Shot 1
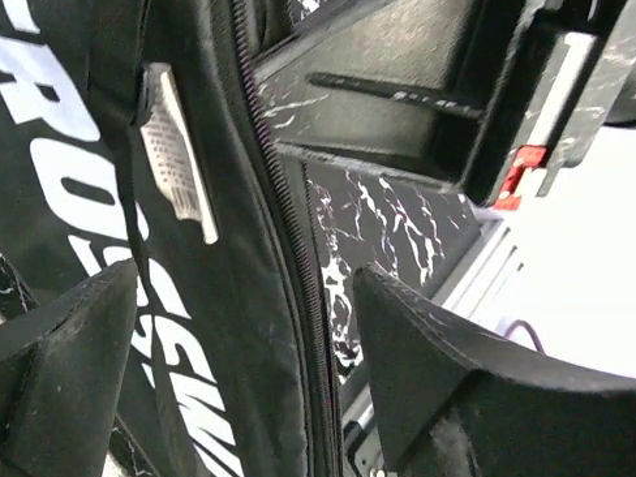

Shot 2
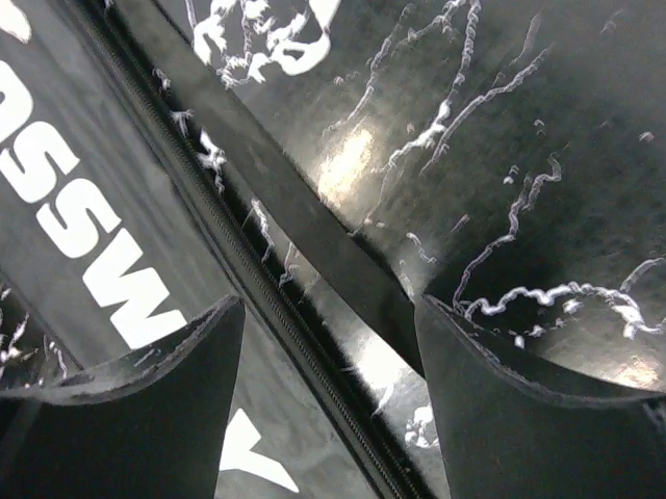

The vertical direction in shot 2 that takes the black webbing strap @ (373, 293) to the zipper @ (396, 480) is down.
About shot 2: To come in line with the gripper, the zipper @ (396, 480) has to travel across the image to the left.
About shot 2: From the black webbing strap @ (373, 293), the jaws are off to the left as seen in the photo.
